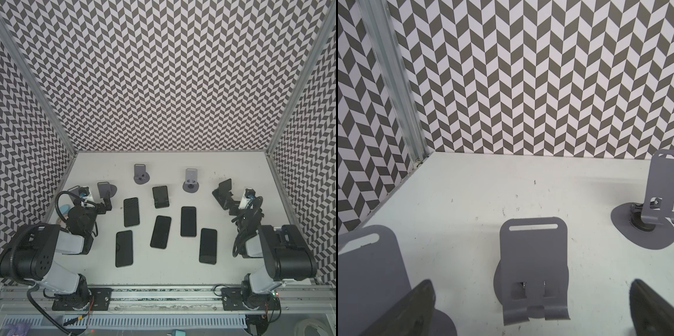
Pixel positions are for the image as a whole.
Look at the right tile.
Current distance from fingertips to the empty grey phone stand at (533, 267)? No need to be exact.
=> Something like 0.09m.
